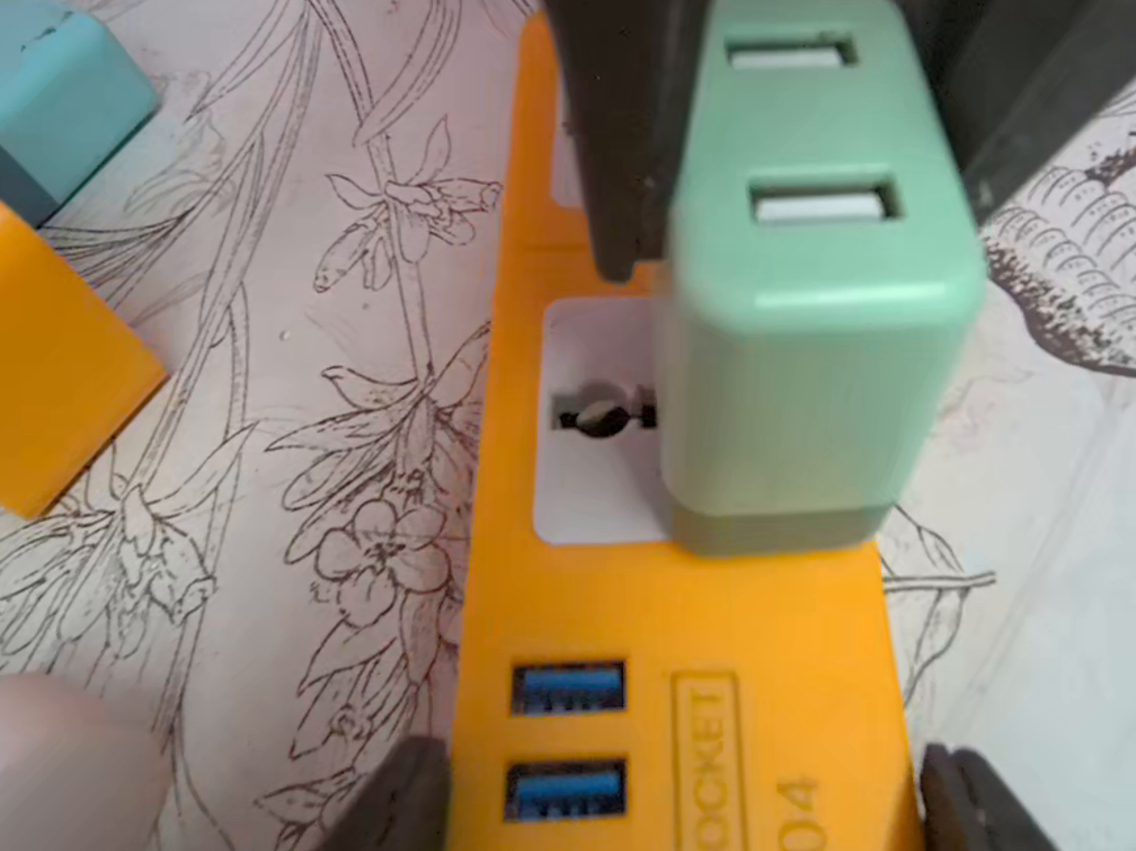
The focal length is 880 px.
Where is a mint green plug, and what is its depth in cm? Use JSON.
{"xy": [827, 269], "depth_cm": 7.1}
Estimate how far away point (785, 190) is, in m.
0.077
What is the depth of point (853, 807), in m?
0.084
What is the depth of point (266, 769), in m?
0.124
